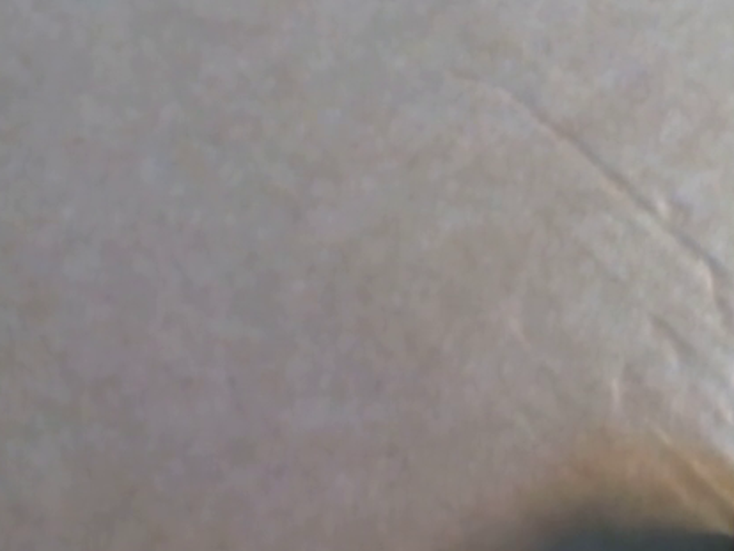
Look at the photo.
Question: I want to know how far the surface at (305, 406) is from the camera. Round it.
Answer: 14 cm

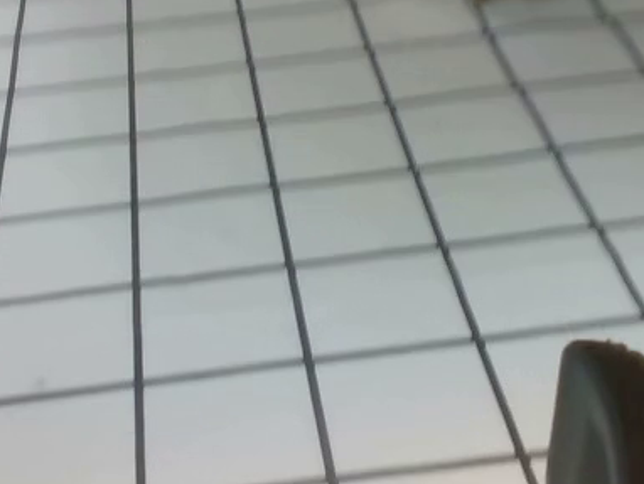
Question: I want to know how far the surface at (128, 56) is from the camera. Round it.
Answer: 41 cm

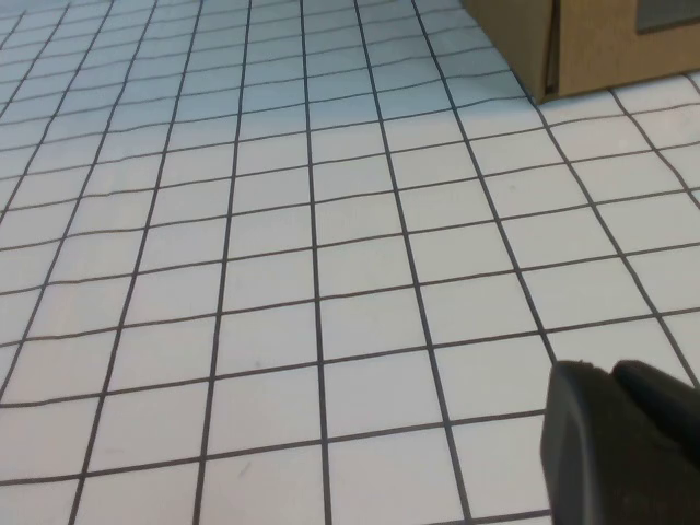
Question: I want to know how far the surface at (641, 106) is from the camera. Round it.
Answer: 40 cm

